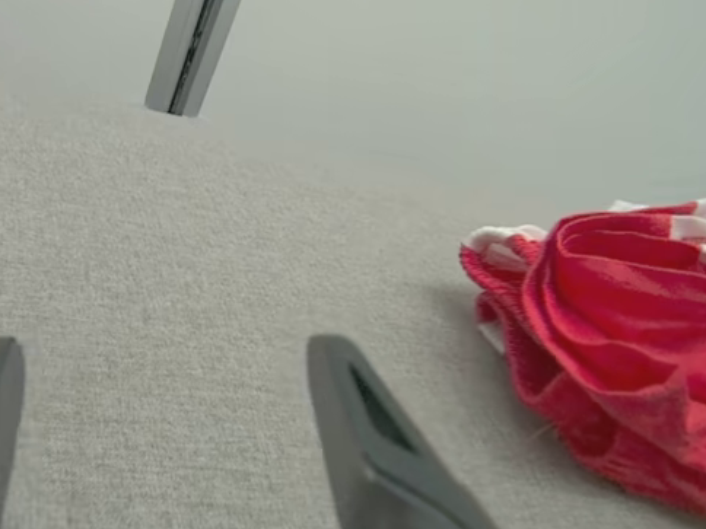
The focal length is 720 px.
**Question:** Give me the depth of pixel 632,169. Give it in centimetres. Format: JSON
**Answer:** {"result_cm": 112.5}

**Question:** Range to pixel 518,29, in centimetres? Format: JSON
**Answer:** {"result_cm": 92.0}

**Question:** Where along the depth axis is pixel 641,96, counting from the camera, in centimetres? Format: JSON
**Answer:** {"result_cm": 105.0}

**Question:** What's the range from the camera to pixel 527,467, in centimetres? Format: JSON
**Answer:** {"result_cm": 27.9}

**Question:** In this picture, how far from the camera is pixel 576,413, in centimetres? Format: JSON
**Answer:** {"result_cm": 28.4}

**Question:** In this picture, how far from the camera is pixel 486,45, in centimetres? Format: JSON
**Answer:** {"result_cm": 91.5}

